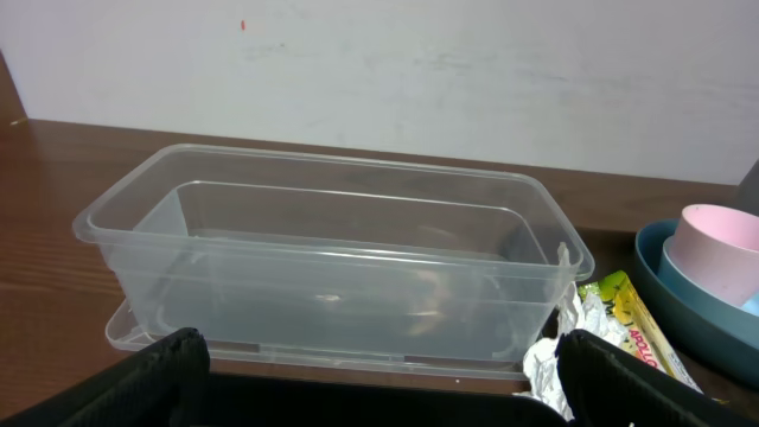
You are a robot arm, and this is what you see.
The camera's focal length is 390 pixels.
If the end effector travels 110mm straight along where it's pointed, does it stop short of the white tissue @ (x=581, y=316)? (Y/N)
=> Y
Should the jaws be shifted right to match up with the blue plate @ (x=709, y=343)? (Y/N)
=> Y
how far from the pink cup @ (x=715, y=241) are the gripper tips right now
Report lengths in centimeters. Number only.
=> 33
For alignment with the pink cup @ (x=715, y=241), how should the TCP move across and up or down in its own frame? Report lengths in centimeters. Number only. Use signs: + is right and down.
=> 26, 8
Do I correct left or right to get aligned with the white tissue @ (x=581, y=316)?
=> right
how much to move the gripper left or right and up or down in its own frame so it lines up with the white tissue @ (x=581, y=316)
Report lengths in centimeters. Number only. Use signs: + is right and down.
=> 14, 11
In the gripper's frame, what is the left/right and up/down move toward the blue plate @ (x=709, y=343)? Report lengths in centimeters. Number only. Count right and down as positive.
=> 25, 14
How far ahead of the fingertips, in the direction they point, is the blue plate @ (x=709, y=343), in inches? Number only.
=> 6
